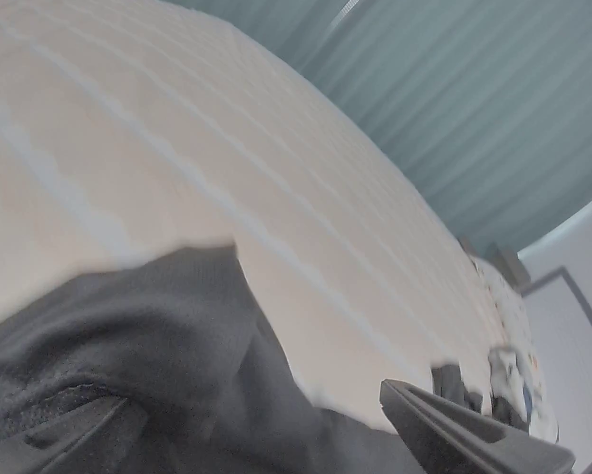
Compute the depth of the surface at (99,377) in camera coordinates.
around 5.6 cm

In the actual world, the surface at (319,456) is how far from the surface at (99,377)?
around 10.3 cm

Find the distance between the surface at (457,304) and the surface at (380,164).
around 43.5 cm

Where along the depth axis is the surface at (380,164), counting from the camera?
around 70.9 cm

